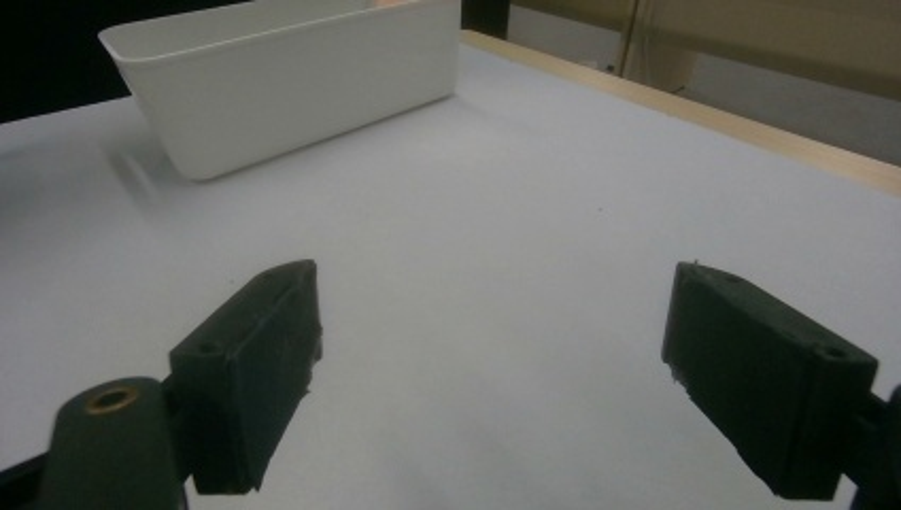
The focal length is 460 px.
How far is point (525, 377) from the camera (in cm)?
22.0
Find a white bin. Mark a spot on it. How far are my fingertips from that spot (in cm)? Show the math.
Where the fingertips would meet: at (486, 281), depth ≈ 11.2 cm
White bin: at (260, 75), depth ≈ 32.9 cm
Forward = object depth − fingertip depth = 32.9 − 11.2 = 21.7 cm
Right of the fingertips ≈ -14.4 cm
Down from the fingertips ≈ -13.5 cm
Total distance = √(forward² + right² + down²) = √(21.7² + (-14.4)² + (-13.5)²) = 29.3 cm
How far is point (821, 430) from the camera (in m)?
0.07
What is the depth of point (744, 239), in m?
0.29
